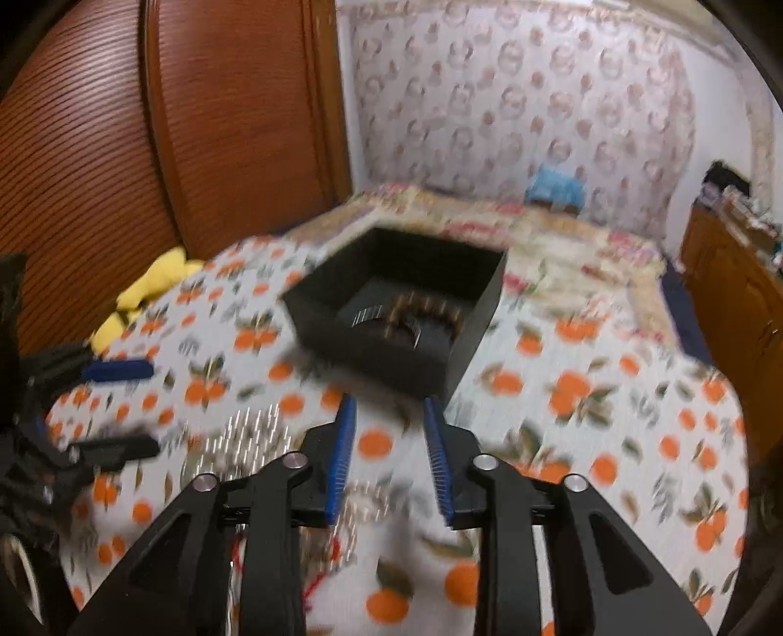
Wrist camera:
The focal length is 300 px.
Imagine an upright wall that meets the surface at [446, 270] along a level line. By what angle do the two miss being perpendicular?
78°.
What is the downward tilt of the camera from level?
41°.
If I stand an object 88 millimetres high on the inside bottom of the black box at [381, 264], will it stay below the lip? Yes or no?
No.
